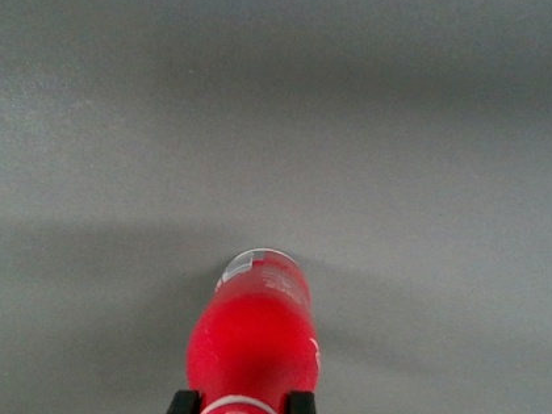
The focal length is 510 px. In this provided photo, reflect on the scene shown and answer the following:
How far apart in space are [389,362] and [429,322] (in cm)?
3.3

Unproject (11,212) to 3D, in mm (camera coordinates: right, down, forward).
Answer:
(-152, 3, 287)

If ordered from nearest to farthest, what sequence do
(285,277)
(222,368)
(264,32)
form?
(222,368), (285,277), (264,32)

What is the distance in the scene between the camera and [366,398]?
0.294m

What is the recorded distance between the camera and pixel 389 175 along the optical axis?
0.942 feet

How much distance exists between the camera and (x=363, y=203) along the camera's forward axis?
28.8 cm

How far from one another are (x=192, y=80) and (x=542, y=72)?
0.192 meters

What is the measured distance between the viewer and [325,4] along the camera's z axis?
282mm

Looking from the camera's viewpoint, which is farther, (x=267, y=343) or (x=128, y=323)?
(x=128, y=323)

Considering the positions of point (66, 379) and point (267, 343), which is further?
point (66, 379)

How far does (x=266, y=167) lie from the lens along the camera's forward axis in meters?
0.286

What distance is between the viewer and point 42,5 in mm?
281

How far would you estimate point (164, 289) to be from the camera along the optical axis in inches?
11.41

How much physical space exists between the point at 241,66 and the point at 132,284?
0.138 metres

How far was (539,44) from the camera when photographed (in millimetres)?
283

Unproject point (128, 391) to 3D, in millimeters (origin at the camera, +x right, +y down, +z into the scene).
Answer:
(-89, 110, 293)

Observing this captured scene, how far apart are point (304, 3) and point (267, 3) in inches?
0.78

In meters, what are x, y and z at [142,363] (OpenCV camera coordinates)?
(-0.079, 0.093, 0.292)

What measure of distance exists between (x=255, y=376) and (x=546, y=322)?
0.221 meters

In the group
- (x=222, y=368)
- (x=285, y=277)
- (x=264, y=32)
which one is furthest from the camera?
(x=264, y=32)

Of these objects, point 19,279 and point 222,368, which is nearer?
point 222,368

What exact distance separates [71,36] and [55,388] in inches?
8.01

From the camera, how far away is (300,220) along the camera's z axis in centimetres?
28.8
